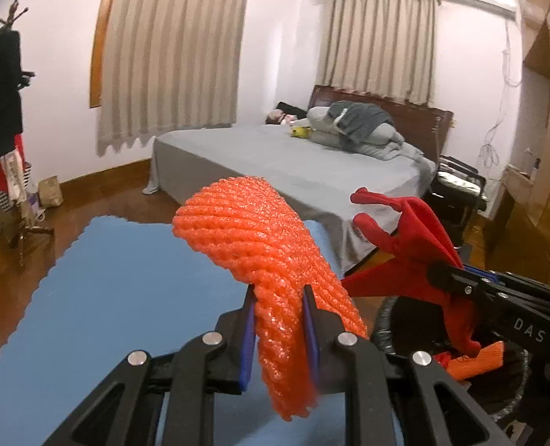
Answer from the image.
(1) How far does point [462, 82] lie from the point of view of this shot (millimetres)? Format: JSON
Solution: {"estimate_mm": 1646}
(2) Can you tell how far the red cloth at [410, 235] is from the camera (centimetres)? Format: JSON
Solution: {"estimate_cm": 14.6}
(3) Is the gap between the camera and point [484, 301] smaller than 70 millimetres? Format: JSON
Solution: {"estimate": false}
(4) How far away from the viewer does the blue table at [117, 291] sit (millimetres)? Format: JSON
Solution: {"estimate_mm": 349}
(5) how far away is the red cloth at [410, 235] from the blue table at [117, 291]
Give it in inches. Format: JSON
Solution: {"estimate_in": 16.9}
